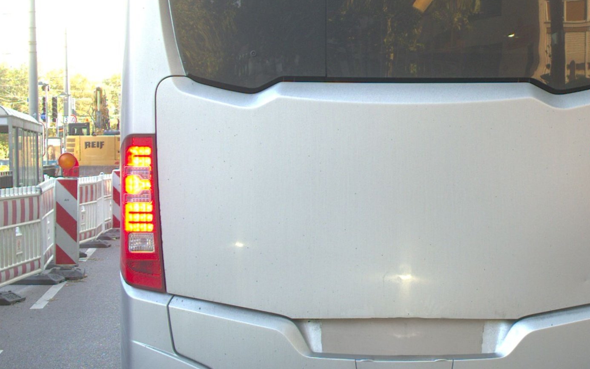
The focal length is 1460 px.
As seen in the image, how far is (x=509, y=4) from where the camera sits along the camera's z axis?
628cm

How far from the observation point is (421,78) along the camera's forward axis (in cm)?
624

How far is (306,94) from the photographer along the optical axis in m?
6.85

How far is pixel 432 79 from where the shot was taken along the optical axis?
6283mm

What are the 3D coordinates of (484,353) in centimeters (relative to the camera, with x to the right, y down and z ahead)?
(82, 73, 631)

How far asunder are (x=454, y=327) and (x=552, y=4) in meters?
1.44

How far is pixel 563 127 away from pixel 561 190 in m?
0.27

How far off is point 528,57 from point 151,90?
163cm

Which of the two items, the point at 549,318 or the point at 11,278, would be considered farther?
the point at 11,278

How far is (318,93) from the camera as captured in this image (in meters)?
6.26

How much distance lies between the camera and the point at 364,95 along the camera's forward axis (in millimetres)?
6265

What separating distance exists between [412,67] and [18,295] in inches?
351

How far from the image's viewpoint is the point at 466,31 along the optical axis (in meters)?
6.27

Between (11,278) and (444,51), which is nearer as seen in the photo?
(444,51)

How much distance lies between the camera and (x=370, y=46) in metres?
6.25

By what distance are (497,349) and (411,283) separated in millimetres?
475

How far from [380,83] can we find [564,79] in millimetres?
788

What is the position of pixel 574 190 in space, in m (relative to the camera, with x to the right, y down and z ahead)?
(1.21, 0.03, 6.28)

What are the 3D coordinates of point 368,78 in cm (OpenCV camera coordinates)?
(32, -45, 627)

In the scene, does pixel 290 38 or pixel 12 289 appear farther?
pixel 12 289

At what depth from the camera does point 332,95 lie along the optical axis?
628 cm
